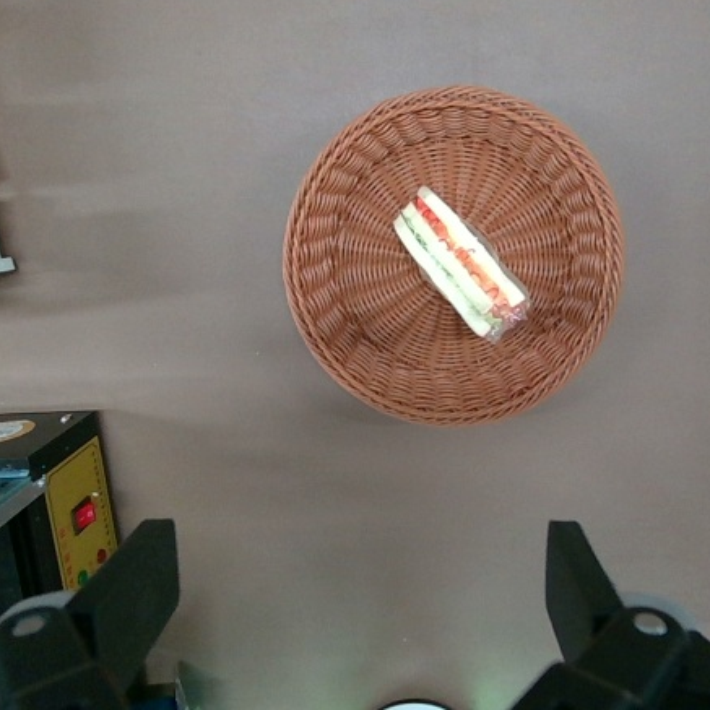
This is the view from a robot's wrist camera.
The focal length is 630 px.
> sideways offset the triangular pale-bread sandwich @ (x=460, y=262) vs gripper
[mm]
Compared with the fingertips, the triangular pale-bread sandwich @ (x=460, y=262) sits off to the side by 52 mm to the right.
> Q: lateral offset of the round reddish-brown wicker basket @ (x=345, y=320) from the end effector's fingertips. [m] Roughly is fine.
The lateral shift required before the jaws line up with the round reddish-brown wicker basket @ (x=345, y=320) is 0.05 m to the left.
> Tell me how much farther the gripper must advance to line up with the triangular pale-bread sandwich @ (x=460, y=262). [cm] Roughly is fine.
Depth-wise, along the approach, the triangular pale-bread sandwich @ (x=460, y=262) lies in front of the fingers by 35 cm.
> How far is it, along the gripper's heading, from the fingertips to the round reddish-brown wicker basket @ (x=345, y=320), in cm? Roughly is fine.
The gripper's remaining advance to be level with the round reddish-brown wicker basket @ (x=345, y=320) is 44 cm.
